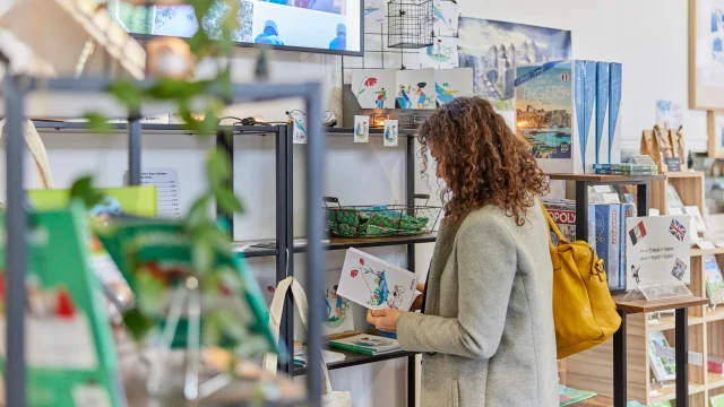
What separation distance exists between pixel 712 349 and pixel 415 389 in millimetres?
2224

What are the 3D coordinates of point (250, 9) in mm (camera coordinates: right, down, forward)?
(-383, -666, 2930)

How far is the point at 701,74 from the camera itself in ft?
15.9

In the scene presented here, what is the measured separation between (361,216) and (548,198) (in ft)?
3.50

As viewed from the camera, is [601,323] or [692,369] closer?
[601,323]

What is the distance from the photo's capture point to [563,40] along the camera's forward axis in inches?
159

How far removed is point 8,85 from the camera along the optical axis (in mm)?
594

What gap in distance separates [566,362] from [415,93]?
1483mm

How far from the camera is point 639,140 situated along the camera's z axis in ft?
14.5

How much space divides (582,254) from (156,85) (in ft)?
7.34

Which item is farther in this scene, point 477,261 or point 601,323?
point 601,323

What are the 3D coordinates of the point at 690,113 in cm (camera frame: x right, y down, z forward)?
(186, -51, 483)

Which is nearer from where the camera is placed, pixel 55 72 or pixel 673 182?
pixel 55 72

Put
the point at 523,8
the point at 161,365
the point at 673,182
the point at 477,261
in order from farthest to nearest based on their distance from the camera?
the point at 673,182, the point at 523,8, the point at 477,261, the point at 161,365

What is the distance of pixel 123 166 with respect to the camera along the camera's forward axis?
9.08 ft

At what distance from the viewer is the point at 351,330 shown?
3.38 m

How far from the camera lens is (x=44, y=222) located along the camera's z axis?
630 millimetres

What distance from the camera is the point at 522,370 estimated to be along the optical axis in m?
2.22

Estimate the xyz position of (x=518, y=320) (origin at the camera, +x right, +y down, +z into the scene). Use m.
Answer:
(0.41, 0.30, 2.22)

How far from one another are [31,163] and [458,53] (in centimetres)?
196

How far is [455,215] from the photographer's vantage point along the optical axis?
2.26 meters

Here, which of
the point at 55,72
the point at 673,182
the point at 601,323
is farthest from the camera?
the point at 673,182

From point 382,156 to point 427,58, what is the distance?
45cm
